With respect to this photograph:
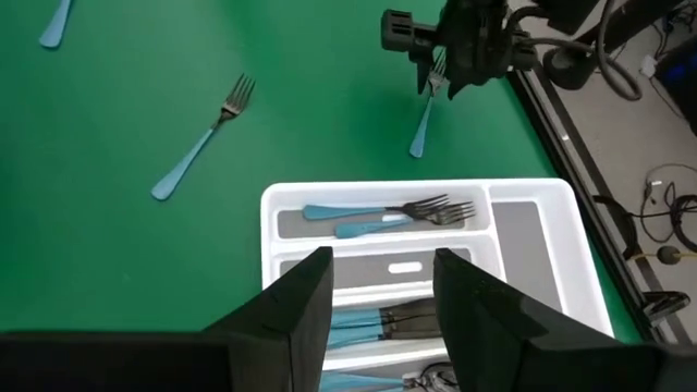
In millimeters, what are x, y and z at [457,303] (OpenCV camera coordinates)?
(26, 25, 85)

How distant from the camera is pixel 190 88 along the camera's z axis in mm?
413

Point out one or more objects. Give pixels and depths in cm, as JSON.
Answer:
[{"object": "white tray", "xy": [534, 250], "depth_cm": 46.0}]

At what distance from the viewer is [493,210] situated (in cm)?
46.4

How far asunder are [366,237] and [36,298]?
0.321m

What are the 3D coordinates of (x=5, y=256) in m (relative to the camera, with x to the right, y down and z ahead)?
(-0.318, 0.054, 0.324)

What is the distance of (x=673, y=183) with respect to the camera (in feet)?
5.665

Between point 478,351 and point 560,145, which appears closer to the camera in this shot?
point 478,351

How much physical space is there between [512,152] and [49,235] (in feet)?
1.825

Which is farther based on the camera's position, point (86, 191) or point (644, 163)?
point (644, 163)

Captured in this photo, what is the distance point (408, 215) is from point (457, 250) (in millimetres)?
76

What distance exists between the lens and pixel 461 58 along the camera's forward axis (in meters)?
0.362

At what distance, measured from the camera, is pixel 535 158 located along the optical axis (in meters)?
0.509

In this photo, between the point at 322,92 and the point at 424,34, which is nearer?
the point at 424,34

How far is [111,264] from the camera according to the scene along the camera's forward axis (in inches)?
13.47

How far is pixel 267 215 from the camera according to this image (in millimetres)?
351

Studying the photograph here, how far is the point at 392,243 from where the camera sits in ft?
1.333

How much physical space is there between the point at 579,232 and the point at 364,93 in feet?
1.058
